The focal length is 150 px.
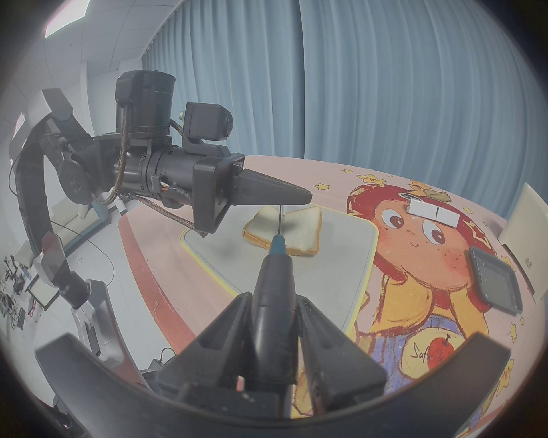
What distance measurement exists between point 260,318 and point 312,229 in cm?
13.8

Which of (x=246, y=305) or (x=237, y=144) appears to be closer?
(x=246, y=305)

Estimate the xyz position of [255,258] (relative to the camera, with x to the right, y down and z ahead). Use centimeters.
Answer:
(-2.2, 4.9, 17.4)

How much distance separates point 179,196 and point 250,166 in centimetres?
43.1

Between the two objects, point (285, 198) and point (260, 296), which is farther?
point (285, 198)

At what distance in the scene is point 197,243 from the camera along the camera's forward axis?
0.20 meters

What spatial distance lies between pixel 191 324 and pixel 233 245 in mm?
108

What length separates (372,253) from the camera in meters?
0.16

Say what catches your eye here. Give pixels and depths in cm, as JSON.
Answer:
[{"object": "knife", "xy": [276, 251], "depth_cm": 9.5}]

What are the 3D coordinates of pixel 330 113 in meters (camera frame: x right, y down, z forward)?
(0.347, -0.636, 0.758)

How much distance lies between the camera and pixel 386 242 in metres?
0.18

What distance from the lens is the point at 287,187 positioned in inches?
5.27

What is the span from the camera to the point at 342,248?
0.575 ft

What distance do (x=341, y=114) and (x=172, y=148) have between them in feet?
3.16

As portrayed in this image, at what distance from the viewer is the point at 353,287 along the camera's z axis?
13.1 cm

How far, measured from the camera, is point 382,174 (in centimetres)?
39.5

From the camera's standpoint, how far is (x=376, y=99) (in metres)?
0.57

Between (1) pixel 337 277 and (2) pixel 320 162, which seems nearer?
(1) pixel 337 277
